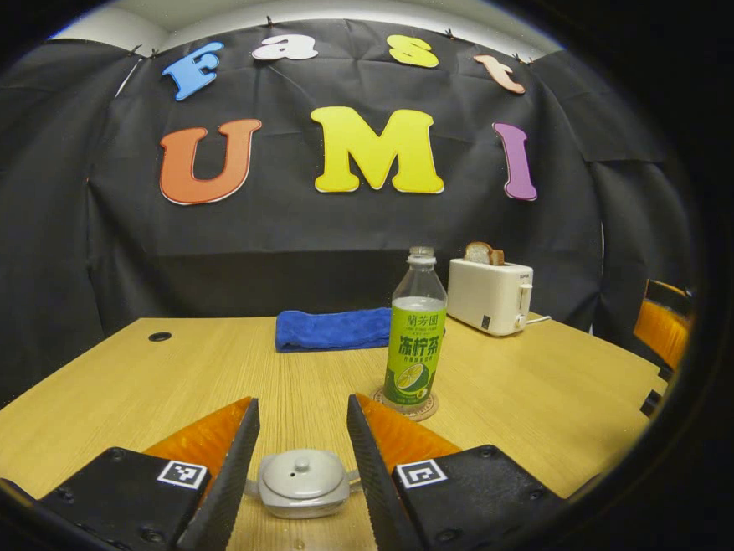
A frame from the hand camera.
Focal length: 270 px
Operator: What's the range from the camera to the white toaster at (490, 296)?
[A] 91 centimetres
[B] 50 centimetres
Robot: B
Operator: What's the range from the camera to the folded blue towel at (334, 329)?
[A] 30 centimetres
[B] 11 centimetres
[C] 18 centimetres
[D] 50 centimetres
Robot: D
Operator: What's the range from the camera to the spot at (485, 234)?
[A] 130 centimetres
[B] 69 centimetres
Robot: B
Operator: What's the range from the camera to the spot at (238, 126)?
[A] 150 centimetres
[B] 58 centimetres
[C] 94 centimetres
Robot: B
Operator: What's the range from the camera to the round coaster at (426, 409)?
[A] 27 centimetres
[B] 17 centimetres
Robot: A
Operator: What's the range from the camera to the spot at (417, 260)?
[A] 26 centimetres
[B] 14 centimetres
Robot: A
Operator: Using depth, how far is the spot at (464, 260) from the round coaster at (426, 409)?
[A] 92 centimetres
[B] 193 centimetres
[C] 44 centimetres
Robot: C
